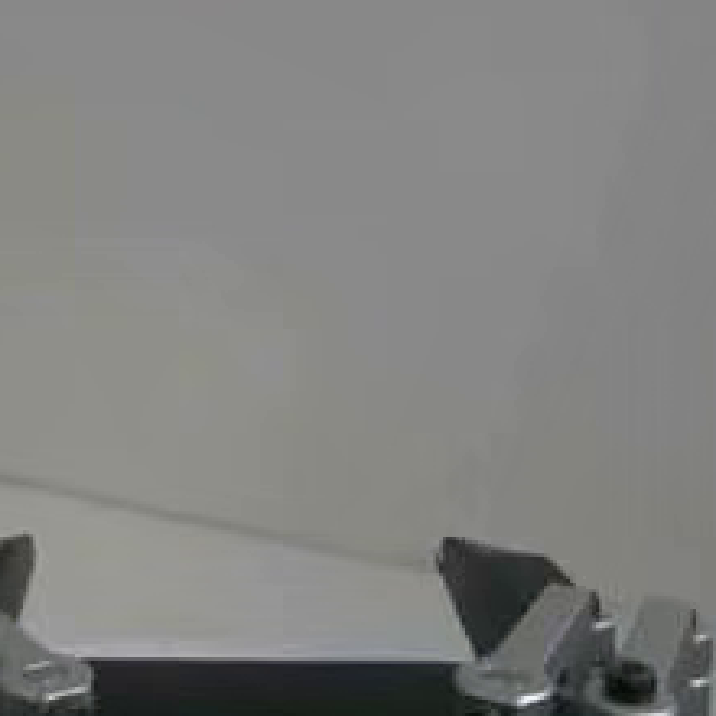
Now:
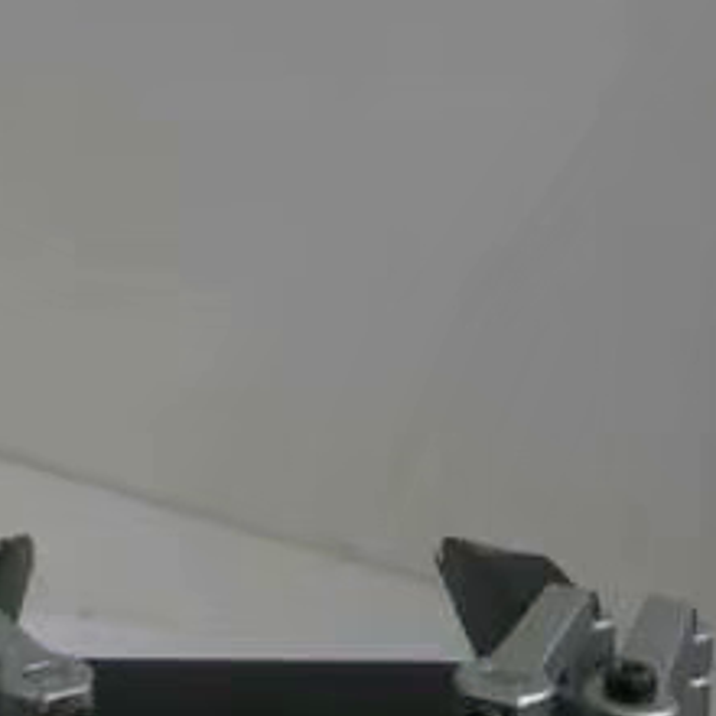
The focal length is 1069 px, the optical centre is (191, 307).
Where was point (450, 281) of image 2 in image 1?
[502, 312]
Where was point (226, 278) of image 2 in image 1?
[295, 324]
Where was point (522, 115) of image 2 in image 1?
[556, 157]
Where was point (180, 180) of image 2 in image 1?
[246, 239]
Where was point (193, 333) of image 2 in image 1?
[269, 377]
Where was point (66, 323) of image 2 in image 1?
[151, 376]
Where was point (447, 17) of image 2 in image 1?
[480, 74]
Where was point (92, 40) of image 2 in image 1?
[157, 118]
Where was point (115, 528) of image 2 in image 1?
[213, 561]
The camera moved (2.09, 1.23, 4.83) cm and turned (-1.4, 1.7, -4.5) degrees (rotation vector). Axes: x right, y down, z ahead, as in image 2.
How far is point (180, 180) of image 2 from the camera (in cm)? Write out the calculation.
Match in image 1: (246, 239)
Lens distortion: small
Without the rotation = (246, 239) rotated by (1.4, -1.7, 4.5) degrees = (221, 216)
Parallax in x = 221 − 180 = 41 px
Pixels from centre = 221 − 191 = 30 px
Depth = (focal length × move right − pixels from centre × move ahead) / parallax = (1069 × 2.09 − 30 × 4.83) / 41 = (2234.21 − 144.9) / 41 = 2089.31 / 41 = 51.0 cm
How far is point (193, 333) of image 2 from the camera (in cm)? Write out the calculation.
Match in image 1: (269, 377)
Lens distortion: small
Without the rotation = (269, 377) rotated by (1.4, -1.7, 4.5) degrees = (232, 355)
Parallax in x = 232 − 193 = 39 px
Pixels from centre = 232 − 191 = 41 px
Depth = (focal length × move right − pixels from centre × move ahead) / parallax = (1069 × 2.09 − 41 × 4.83) / 39 = (2234.21 − 198.03) / 39 = 2036.18 / 39 = 52.2 cm
